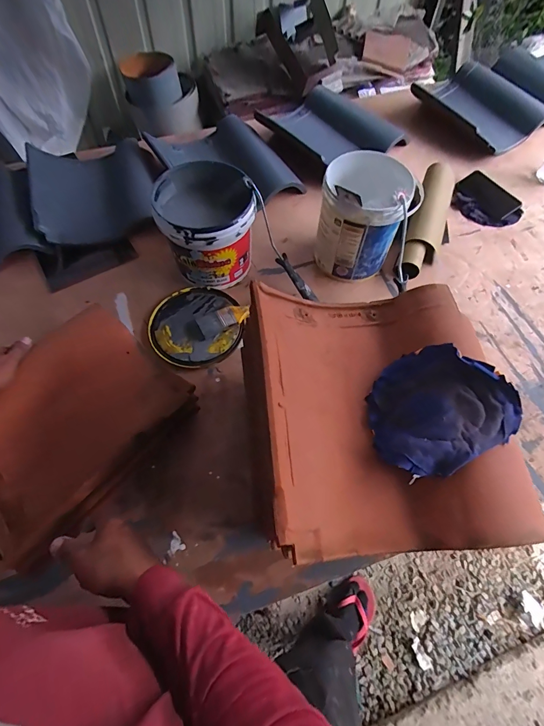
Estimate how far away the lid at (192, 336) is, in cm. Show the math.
Edge pixels: (147, 327), (243, 327)
Actual span ~ 20.5 cm
Apparent span = 243 - 147 = 96 px
Focal length ~ 360 px
Distance = focal length * actual span / apparent span = 360 * 20.5 / 96 = 76.9 cm
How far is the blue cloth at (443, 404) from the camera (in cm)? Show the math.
Edge pixels: (366, 412), (522, 412)
Actual span ~ 18.3 cm
Apparent span = 522 - 366 = 156 px
Distance = focal length * actual span / apparent span = 360 * 18.3 / 156 = 42.2 cm
